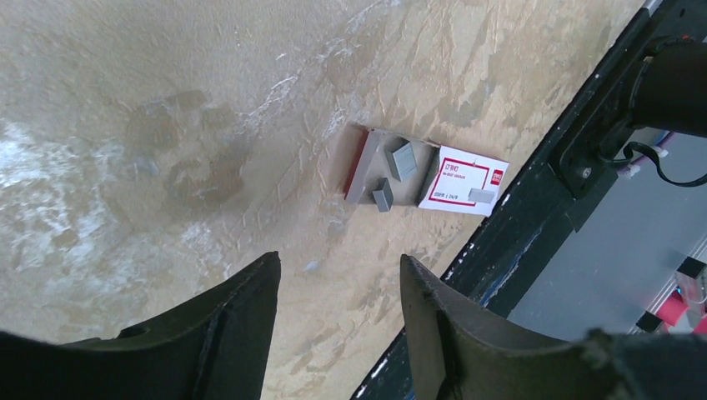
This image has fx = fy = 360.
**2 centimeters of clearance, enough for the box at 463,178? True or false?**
False

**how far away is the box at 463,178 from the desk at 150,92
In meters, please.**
0.168 meters

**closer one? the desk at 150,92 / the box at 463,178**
The desk

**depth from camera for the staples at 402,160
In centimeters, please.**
19.3 centimeters

